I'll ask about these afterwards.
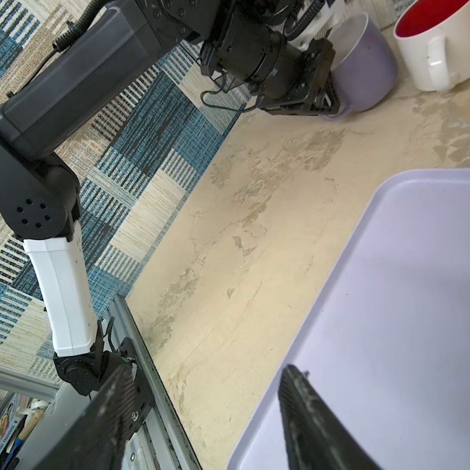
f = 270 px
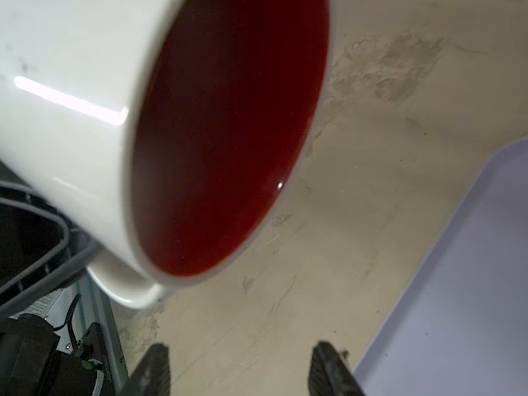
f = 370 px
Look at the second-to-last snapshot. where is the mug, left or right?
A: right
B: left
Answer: A: right
